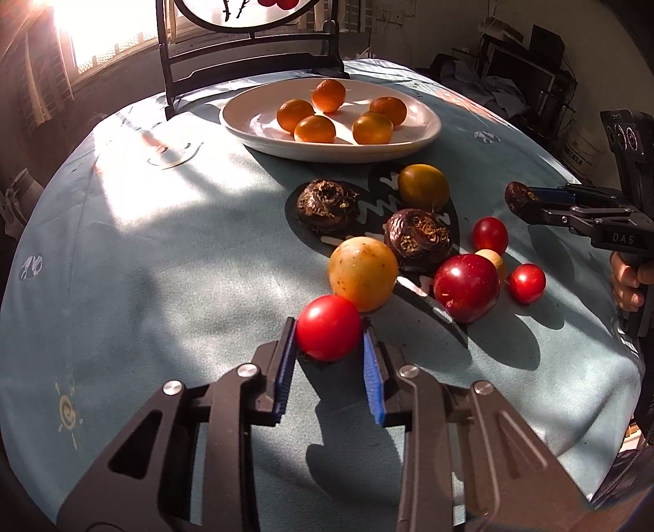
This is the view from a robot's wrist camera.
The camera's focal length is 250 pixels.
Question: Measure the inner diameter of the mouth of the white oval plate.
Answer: about 10 inches

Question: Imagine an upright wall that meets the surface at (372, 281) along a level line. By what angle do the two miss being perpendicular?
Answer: about 46 degrees

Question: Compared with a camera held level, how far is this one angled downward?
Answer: about 55 degrees

